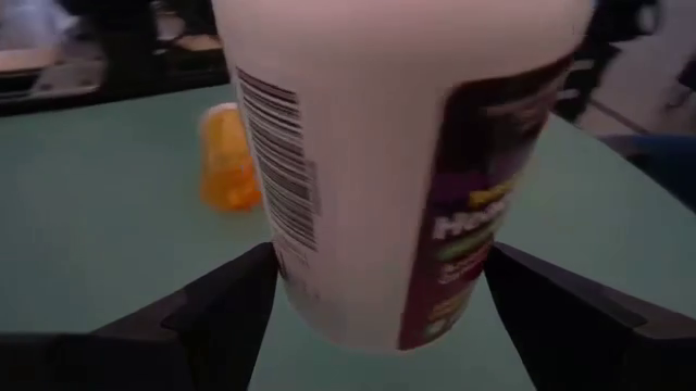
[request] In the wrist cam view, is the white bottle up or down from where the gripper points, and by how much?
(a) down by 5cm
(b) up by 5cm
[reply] b
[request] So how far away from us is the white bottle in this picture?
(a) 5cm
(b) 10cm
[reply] a
